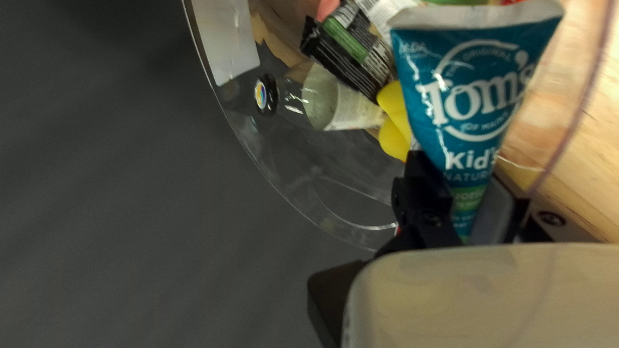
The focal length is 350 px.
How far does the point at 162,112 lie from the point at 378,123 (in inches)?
12.02

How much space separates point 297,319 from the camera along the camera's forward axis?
17.90 inches

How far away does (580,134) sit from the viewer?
0.39 meters

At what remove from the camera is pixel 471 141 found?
4.66 inches

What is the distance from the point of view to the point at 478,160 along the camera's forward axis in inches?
4.84

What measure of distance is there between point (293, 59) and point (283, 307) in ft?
1.02

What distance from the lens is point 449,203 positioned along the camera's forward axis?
4.60 inches

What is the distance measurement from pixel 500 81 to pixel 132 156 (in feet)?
1.48

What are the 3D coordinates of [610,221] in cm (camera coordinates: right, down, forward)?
(38.2, 5.5, 43.5)

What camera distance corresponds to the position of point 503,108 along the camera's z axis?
0.11m

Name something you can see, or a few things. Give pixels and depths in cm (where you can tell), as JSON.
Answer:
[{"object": "clear bottle", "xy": [290, 96]}, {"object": "dark wrapper", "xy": [352, 48], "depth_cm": 32.9}, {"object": "toothpaste tube", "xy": [477, 90], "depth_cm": 10.8}]

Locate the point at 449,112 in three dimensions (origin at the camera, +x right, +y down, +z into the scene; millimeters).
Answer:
(47, -22, 114)

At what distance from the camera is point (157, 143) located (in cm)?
46.6

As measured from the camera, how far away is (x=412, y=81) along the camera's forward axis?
0.377 feet

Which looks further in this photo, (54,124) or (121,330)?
(54,124)

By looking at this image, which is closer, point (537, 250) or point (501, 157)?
point (537, 250)

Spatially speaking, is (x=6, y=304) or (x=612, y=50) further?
(x=6, y=304)

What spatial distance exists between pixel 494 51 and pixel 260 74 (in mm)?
275
